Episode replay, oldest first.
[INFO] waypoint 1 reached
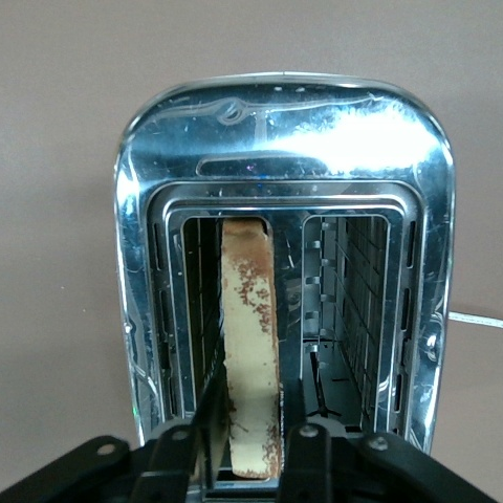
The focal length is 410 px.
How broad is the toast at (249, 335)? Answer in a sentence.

It's about 1.9cm across.

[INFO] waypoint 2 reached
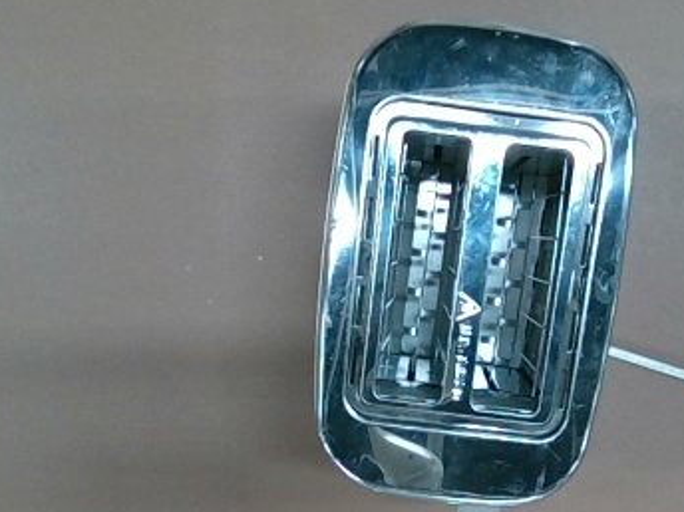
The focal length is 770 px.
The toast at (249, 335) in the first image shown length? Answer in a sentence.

I'd guess 10.3cm.

